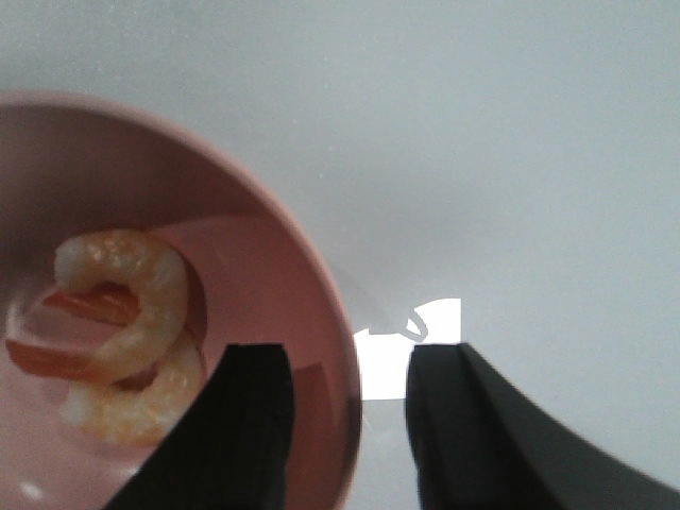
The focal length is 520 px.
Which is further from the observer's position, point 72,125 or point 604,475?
point 72,125

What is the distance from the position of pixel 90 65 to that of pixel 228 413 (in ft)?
0.415

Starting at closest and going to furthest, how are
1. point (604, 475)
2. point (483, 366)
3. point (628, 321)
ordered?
point (604, 475)
point (483, 366)
point (628, 321)

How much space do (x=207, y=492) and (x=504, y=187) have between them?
0.456 feet

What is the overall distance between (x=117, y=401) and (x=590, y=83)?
0.183 m

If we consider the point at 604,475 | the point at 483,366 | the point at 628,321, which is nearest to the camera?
the point at 604,475

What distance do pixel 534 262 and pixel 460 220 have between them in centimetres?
3.0

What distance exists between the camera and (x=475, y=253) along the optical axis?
17.8cm

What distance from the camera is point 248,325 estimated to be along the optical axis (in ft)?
0.552

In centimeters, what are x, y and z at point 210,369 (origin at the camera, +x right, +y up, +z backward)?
(-4.1, -4.1, -17.0)

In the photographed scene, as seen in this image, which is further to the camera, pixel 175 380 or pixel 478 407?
pixel 175 380

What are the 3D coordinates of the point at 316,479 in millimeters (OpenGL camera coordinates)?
(-6, -63, -140)

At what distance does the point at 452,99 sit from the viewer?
0.563 feet

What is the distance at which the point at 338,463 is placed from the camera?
5.72 inches

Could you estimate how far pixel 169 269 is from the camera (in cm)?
16.0

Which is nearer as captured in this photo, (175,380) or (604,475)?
(604,475)

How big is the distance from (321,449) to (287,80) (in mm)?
112

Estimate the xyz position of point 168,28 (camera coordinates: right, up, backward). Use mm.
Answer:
(-52, 66, -163)

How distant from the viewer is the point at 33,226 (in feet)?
0.485

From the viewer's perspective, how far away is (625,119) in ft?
0.576

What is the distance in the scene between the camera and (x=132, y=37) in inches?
6.39

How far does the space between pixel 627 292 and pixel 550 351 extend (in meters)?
0.033

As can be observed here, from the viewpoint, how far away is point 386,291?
0.178 metres
